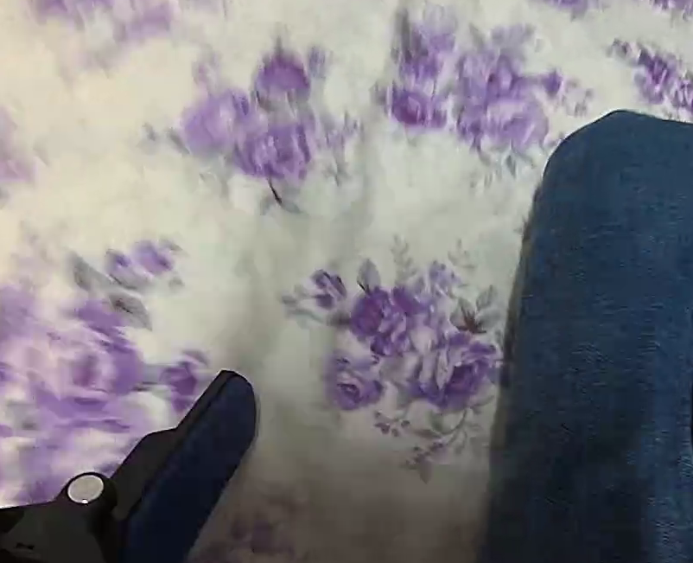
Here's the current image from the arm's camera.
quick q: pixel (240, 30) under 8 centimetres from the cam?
no
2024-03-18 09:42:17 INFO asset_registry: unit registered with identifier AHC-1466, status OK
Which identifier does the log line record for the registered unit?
The log line records the identifier AHC-1466.
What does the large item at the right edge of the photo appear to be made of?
It appears to be made of a woven or knitted textile.
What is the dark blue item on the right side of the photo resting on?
It is resting on a pale fabric with a floral pattern.
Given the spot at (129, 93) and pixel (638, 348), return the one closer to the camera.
pixel (638, 348)
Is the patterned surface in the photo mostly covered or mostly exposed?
The patterned surface is mostly exposed.
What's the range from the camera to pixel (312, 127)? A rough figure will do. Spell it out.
fifteen centimetres
